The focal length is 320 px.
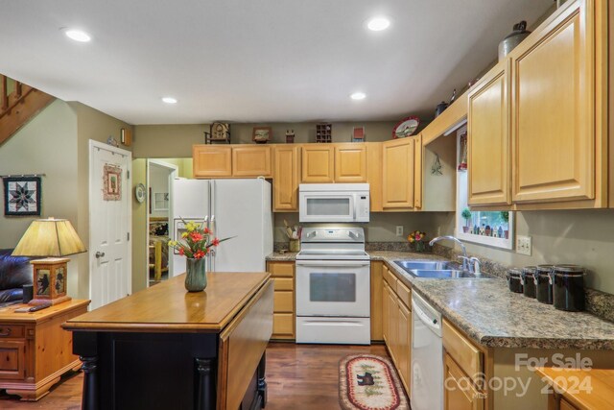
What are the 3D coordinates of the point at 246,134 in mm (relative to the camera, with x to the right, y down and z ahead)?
(-792, -910, 4102)

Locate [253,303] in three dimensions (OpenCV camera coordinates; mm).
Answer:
(-298, 553, 1765)

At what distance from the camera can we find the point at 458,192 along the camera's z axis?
3.14 metres

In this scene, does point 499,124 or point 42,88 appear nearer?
point 499,124

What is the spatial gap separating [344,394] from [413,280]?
1089 mm

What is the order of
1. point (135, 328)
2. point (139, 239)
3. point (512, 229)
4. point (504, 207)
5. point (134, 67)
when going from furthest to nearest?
point (139, 239) → point (134, 67) → point (512, 229) → point (504, 207) → point (135, 328)

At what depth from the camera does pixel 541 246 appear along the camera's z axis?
179 centimetres

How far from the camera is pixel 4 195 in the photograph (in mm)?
3246

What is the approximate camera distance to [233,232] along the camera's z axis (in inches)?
133

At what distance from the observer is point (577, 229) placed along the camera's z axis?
1521 mm

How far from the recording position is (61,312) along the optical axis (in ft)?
8.17

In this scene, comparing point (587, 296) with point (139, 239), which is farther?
point (139, 239)

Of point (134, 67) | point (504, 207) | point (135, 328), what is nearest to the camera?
point (135, 328)

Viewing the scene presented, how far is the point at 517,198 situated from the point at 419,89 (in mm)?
1847

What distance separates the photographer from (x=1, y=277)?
2.81 metres

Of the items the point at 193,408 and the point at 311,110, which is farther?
the point at 311,110

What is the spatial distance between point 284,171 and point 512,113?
2.57 m

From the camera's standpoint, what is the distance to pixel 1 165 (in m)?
3.26

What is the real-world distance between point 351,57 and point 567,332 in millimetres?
2038

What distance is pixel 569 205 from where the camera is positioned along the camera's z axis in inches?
45.1

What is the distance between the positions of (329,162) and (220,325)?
2.69m

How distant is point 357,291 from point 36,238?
9.39 feet

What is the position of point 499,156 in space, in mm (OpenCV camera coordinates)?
(963, -240, 1579)
